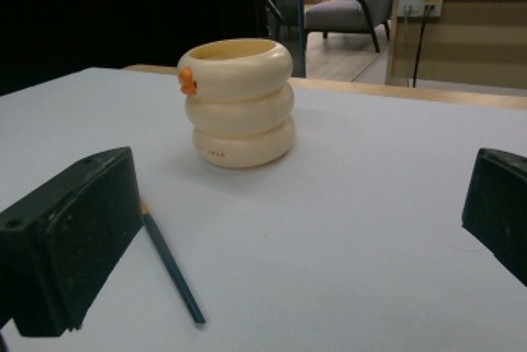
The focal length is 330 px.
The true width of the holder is 9.3 centimetres.
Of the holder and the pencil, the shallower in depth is the pencil.
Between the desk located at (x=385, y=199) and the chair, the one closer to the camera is the desk.
